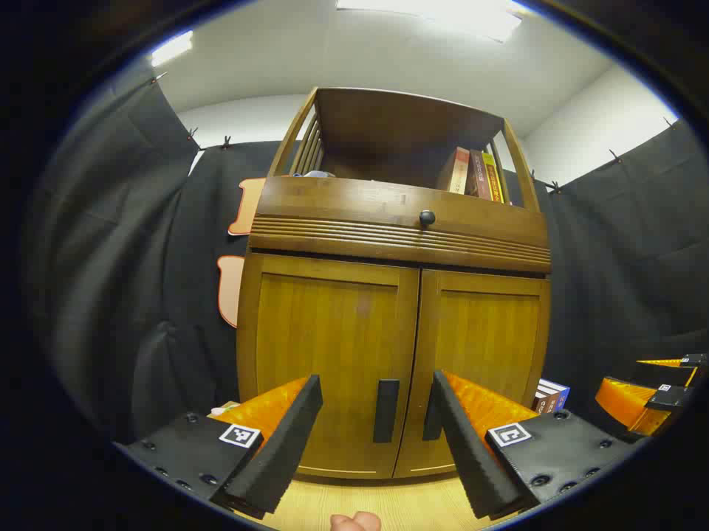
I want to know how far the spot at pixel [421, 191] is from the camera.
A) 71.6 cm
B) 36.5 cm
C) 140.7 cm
B) 36.5 cm
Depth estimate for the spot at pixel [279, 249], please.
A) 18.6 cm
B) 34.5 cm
B) 34.5 cm
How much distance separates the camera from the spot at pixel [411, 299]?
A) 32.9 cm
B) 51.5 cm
A) 32.9 cm
